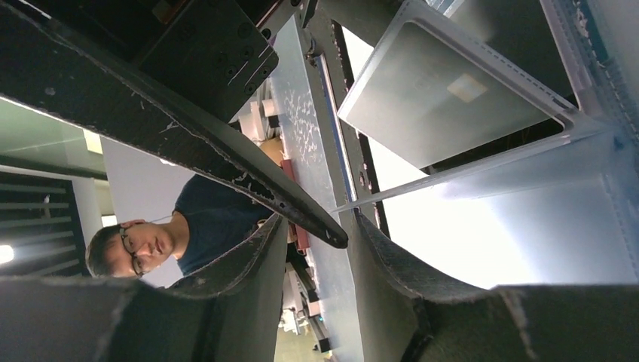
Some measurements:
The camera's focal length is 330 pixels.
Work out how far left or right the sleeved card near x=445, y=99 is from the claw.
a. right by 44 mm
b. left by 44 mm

a.

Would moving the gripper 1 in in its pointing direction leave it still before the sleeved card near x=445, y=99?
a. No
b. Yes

a.

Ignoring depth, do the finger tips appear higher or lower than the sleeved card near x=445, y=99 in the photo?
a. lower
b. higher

a.

